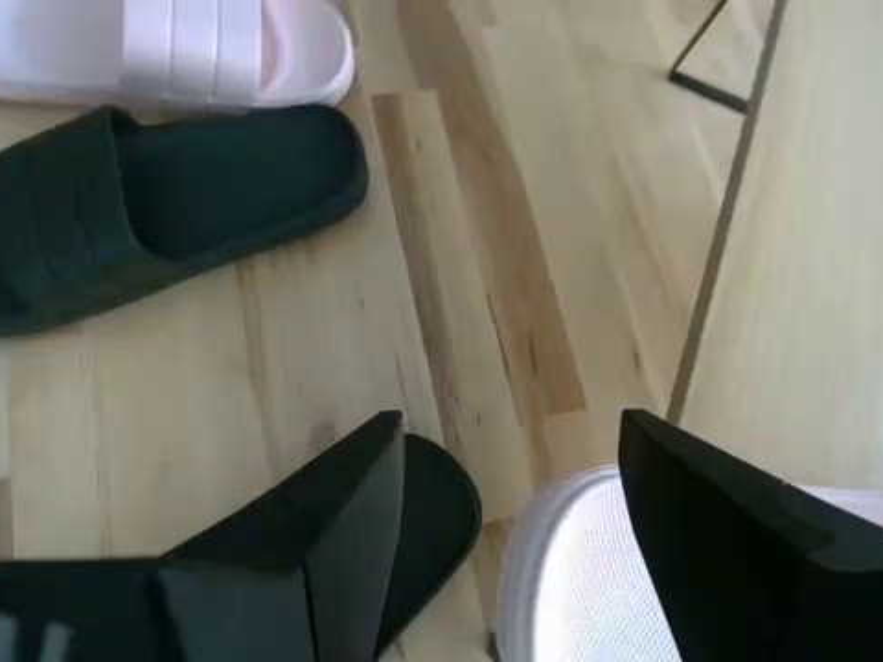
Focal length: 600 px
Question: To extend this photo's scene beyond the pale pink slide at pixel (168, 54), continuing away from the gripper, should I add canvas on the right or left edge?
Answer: left

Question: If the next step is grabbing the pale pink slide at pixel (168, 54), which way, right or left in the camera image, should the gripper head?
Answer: left

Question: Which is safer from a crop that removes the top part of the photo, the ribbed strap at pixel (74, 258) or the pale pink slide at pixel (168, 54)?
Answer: the ribbed strap

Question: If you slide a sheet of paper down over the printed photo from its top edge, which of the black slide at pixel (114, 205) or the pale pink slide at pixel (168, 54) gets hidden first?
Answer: the pale pink slide

